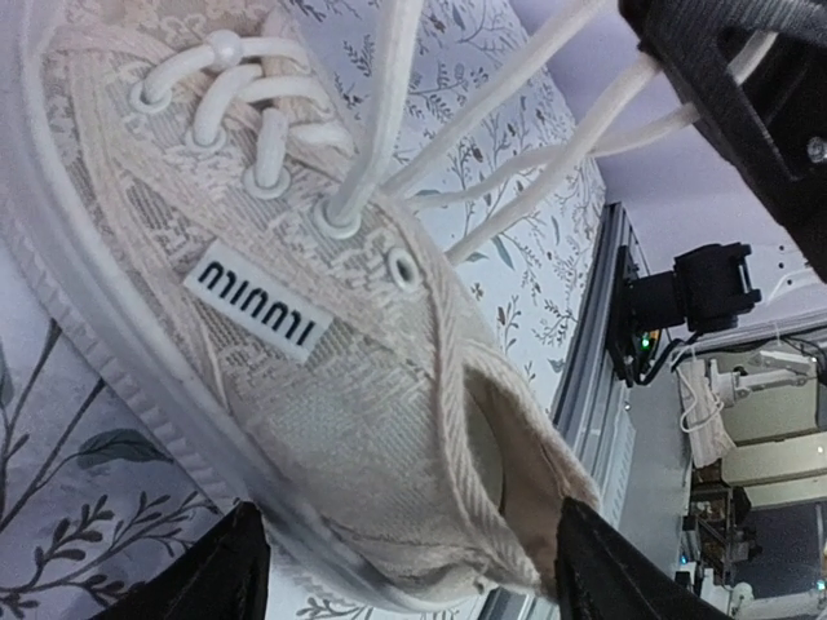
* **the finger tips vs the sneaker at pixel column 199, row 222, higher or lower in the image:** lower
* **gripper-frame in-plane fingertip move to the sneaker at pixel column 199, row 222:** left 4 cm, up 7 cm
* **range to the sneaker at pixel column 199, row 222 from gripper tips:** 8 cm
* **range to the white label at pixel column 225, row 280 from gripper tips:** 7 cm
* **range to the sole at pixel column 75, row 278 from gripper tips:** 9 cm
